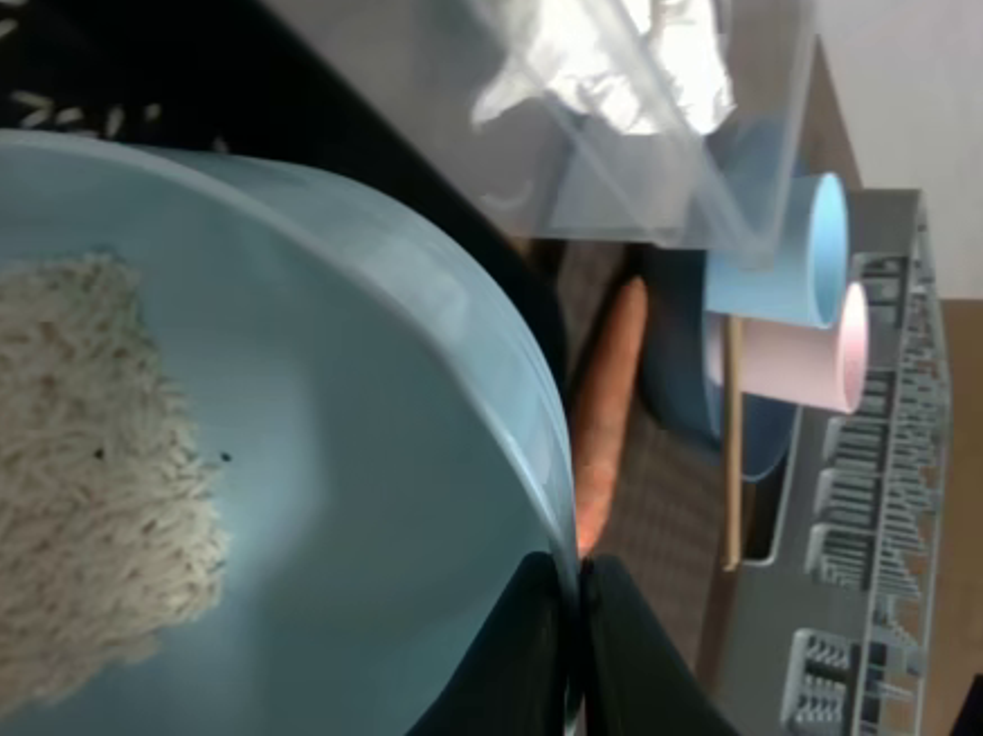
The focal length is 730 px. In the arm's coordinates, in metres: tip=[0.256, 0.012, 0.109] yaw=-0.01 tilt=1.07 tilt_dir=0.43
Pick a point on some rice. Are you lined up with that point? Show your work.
Rice: pixel (30, 536)
Where the gripper would land if lowered vertically: (170, 485)
Offset right in the picture: about -0.021 m
Offset up in the picture: about -0.006 m
Picture right, in the arm's axes = (cos(yaw), sin(yaw)) = (cos(-0.01), sin(-0.01)) = (1.000, -0.010)
Picture up, in the arm's axes = (-sin(yaw), cos(yaw)) = (0.010, 1.000)
Move = offset right * picture right + offset up * picture up = -0.021 * (1.000, -0.010) + (-0.006) * (0.010, 1.000) = (-0.021, -0.006) m
Goal = tip + move = (0.256, 0.012) + (-0.021, -0.006) = (0.235, 0.006) m
Length of the move = sqrt((-0.021)^2 + (-0.006)^2) = 0.022 m
Lined up (within 0.02 m)? 0.022 >= 0.02, so no
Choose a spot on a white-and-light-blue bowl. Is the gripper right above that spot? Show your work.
White-and-light-blue bowl: pixel (419, 532)
Where the gripper would land if lowered vertically: (170, 485)
Offset right in the picture: about 0.024 m
Offset up in the picture: about -0.009 m
Picture right, in the arm's axes = (cos(yaw), sin(yaw)) = (cos(-0.01), sin(-0.01)) = (1.000, -0.010)
Picture up, in the arm's axes = (-sin(yaw), cos(yaw)) = (0.010, 1.000)
Move = offset right * picture right + offset up * picture up = 0.024 * (1.000, -0.010) + (-0.009) * (0.010, 1.000) = (0.024, -0.009) m
Goal = tip + move = (0.256, 0.012) + (0.024, -0.009) = (0.280, 0.003) m
Length of the move = sqrt(0.024^2 + (-0.009)^2) = 0.026 m
Lined up (within 0.02 m)? 0.026 >= 0.02, so no
